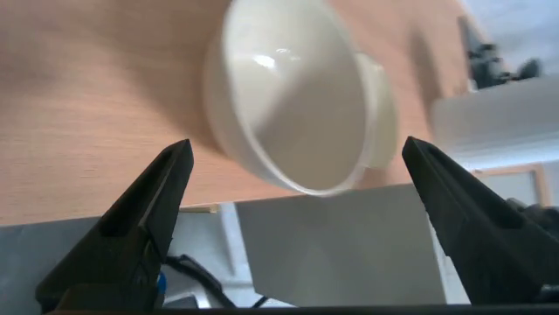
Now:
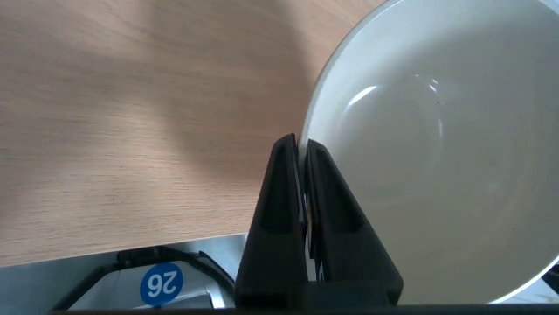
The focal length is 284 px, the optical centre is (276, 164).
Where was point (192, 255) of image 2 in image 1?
[174, 259]
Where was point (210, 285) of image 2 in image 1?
[194, 287]
